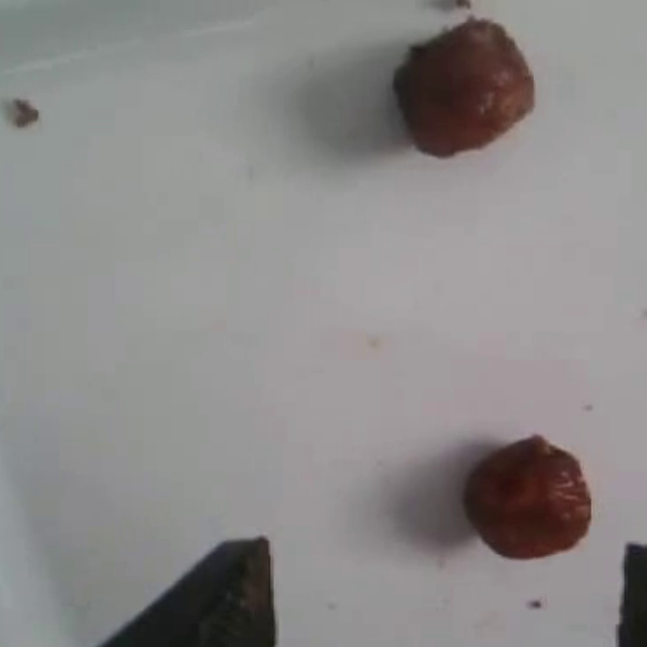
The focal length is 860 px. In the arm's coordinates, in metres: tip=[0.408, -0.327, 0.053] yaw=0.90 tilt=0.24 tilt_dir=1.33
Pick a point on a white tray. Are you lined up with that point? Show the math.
White tray: pixel (199, 311)
Spot straight below the gripper: (388, 449)
Offset right in the picture ≈ -0.036 m
Offset up in the picture ≈ 0.030 m
Picture right, in the arm's axes = (cos(yaw), sin(yaw)) = (cos(0.90), sin(0.90)) = (0.622, 0.783)
Picture up, in the arm's axes = (-sin(yaw), cos(yaw)) = (-0.783, 0.622)
Move = offset right × picture right + offset up × picture up = -0.036 × (0.622, 0.783) + 0.030 × (-0.783, 0.622) = (-0.046, -0.010) m
New position = tip + move = (0.408, -0.327) + (-0.046, -0.010) = (0.362, -0.337) m
Length of the move = √((-0.046)² + (-0.010)²) = 0.047 m
Lined up (within 0.02 m)? 0.047 ≥ 0.02, so no
